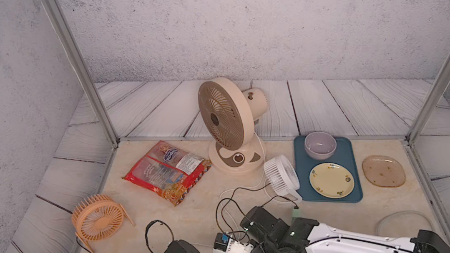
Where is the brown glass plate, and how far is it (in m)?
(382, 171), 1.129 m
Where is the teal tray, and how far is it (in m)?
(337, 178), 1.095 m
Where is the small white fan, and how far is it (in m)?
(281, 174), 0.967 m
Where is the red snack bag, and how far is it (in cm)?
(171, 172), 107.3 cm
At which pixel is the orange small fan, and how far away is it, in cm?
(98, 216), 89.1 cm
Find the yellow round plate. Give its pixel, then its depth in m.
(330, 180), 1.093 m
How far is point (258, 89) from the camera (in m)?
1.07
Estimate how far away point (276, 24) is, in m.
0.94
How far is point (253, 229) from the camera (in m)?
0.66
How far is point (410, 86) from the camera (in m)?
1.10
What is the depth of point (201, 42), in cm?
98.0
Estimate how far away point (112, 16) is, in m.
0.91
